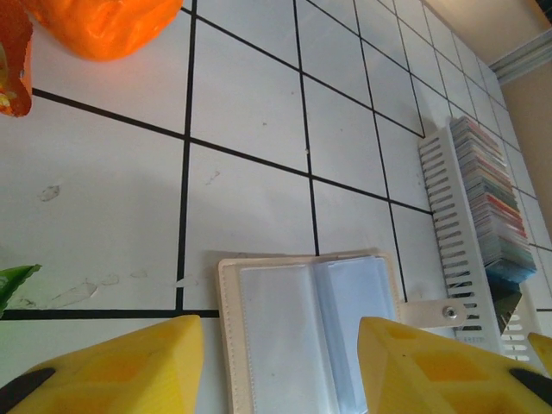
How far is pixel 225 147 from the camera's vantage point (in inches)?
8.57

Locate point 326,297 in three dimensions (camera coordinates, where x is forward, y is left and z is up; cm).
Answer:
(22.1, -3.4, -5.7)

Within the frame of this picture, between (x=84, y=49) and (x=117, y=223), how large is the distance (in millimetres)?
83

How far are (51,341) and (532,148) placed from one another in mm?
859

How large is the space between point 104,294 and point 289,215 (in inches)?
4.87

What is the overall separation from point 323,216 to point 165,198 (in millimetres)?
119

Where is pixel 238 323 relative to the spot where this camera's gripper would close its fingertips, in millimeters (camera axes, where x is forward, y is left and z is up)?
(84, 20, -26)

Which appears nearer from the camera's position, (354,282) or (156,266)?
(156,266)

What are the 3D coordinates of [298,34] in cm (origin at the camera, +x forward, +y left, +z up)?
(30.9, -2.2, 15.9)

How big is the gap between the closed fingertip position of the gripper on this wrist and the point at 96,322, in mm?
95

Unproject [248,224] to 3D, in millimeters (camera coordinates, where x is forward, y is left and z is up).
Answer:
(210, 16, -10)

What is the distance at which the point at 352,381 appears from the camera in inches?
8.39

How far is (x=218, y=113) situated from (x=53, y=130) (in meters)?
0.097

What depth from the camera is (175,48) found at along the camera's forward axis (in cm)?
21.7

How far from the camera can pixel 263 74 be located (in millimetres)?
262

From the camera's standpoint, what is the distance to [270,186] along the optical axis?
0.757 ft

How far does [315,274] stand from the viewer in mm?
228

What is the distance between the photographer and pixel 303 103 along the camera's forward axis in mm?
281

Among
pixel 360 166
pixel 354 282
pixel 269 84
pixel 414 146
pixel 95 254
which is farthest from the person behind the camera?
pixel 414 146

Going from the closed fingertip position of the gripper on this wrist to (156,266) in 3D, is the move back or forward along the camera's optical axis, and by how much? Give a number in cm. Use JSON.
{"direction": "forward", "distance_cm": 7.4}

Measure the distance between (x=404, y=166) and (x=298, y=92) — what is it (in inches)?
5.77

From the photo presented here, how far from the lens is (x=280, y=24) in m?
0.297

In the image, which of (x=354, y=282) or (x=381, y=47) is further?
(x=381, y=47)

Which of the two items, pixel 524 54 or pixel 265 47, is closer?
pixel 265 47

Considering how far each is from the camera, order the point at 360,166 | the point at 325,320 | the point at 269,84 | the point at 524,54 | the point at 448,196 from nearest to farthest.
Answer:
the point at 325,320 → the point at 269,84 → the point at 360,166 → the point at 448,196 → the point at 524,54

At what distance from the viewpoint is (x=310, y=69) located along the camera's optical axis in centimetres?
30.2

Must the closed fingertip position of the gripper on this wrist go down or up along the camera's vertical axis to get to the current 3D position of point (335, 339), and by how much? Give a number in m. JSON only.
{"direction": "down", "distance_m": 0.048}
